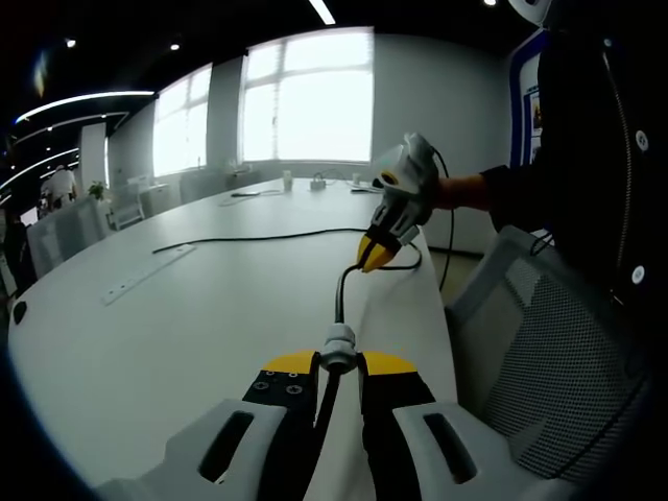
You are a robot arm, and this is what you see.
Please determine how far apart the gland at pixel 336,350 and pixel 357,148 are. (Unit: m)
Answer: About 2.43 metres
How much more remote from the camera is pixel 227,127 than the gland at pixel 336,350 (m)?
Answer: About 2.31 metres
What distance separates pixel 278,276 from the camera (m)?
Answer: About 0.40 metres
